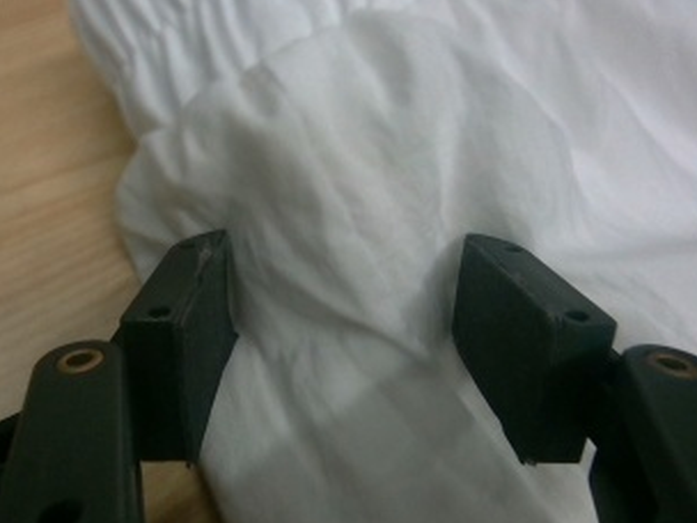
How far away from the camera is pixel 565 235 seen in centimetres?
12.2

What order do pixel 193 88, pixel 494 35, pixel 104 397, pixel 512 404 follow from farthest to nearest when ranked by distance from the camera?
1. pixel 494 35
2. pixel 193 88
3. pixel 512 404
4. pixel 104 397

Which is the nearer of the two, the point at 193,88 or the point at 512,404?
the point at 512,404

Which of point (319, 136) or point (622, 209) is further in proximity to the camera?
point (622, 209)

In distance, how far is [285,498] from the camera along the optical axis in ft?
0.289

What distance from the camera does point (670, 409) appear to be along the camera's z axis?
2.55 inches

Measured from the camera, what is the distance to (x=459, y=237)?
109mm

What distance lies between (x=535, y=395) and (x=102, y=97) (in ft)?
0.446

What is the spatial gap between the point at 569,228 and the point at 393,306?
54mm

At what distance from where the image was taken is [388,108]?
11.3cm

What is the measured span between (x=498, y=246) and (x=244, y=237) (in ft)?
0.167

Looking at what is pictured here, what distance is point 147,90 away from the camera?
11.6cm

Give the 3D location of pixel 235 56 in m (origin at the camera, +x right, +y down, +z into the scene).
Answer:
(-0.029, -0.052, 0.124)

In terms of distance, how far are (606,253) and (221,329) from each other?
0.307ft

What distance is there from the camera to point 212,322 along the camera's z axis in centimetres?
8.5

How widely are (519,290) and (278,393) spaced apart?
47mm

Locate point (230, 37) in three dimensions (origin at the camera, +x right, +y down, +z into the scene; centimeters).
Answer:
(-3.0, -5.8, 12.5)

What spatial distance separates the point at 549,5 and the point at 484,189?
100 millimetres

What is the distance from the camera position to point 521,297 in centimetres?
8.3

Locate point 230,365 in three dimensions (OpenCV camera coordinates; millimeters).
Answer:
(-23, 21, 96)

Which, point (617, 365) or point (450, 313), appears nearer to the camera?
point (617, 365)

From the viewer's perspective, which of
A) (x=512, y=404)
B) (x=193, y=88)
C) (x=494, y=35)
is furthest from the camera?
(x=494, y=35)

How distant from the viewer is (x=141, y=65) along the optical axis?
0.119 m
